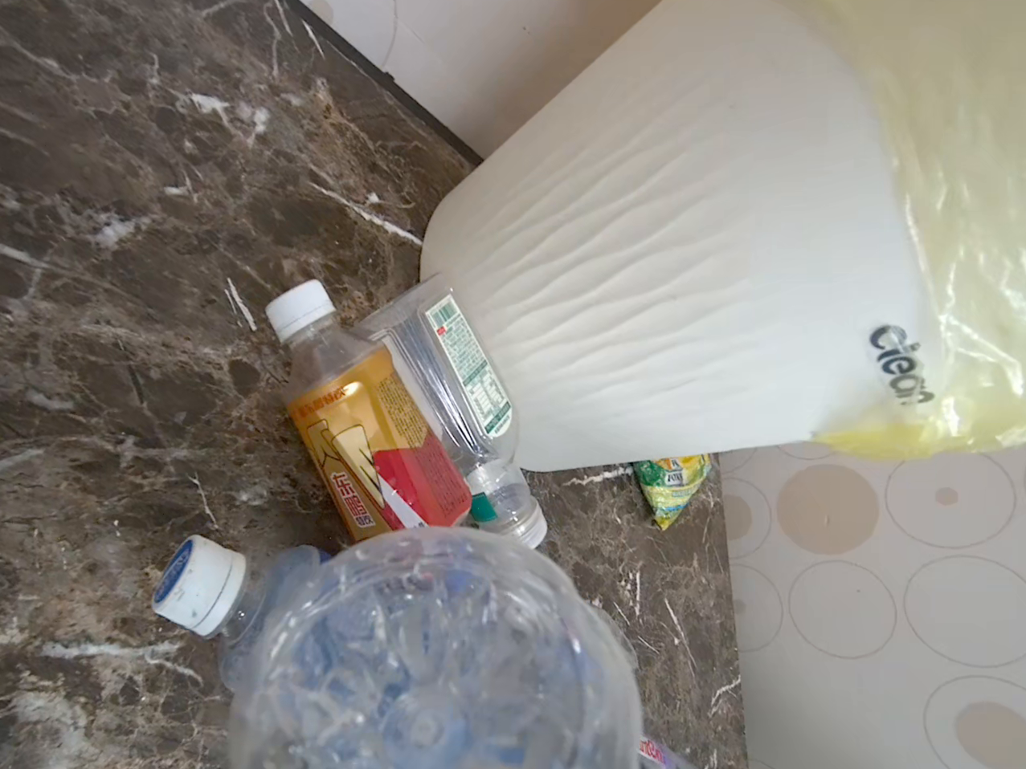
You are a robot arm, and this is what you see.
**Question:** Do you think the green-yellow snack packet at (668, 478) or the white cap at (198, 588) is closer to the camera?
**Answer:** The white cap.

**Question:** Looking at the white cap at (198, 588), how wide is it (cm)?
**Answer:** 2.8 centimetres.

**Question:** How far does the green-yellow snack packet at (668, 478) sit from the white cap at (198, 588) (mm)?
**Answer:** 445 millimetres.

